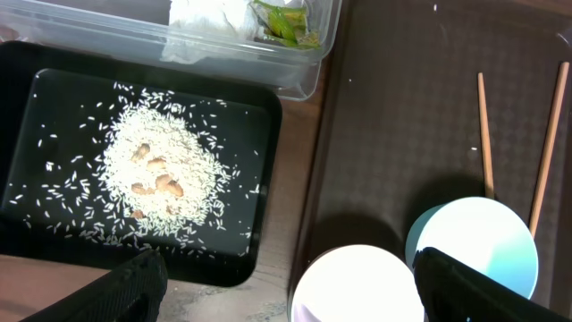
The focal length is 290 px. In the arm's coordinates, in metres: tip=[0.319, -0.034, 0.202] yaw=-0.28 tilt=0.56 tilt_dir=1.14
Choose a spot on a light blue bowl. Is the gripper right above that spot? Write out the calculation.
Light blue bowl: pixel (471, 227)
Going straight down, the gripper lands at: (268, 213)
Gap right in the picture ≈ 0.211 m
Gap up in the picture ≈ -0.013 m
Picture right, in the arm's axes = (cos(yaw), sin(yaw)) = (cos(-0.28), sin(-0.28)) = (0.961, -0.276)
Picture up, in the arm's axes = (-sin(yaw), cos(yaw)) = (0.276, 0.961)
Move = gap right × picture right + gap up × picture up = 0.211 × (0.961, -0.276) + (-0.013) × (0.276, 0.961) = (0.199, -0.071) m
New position = tip + move = (0.319, -0.034) + (0.199, -0.071) = (0.518, -0.105) m
Distance to move = √(0.199² + (-0.071)²) = 0.211 m
Lined up (within 0.02 m)? 0.211 ≥ 0.02, so no
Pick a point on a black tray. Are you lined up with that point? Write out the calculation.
Black tray: pixel (54, 80)
Going straight down, the gripper lands at: (268, 213)
Gap right in the picture ≈ -0.226 m
Gap up in the picture ≈ 0.137 m
Picture right, in the arm's axes = (cos(yaw), sin(yaw)) = (cos(-0.28), sin(-0.28)) = (0.961, -0.276)
Picture up, in the arm's axes = (-sin(yaw), cos(yaw)) = (0.276, 0.961)
Move = gap right × picture right + gap up × picture up = -0.226 × (0.961, -0.276) + 0.137 × (0.276, 0.961) = (-0.179, 0.194) m
New position = tip + move = (0.319, -0.034) + (-0.179, 0.194) = (0.140, 0.160) m
Distance to move = √((-0.179)² + 0.194²) = 0.264 m
Lined up (within 0.02 m)? 0.264 ≥ 0.02, so no
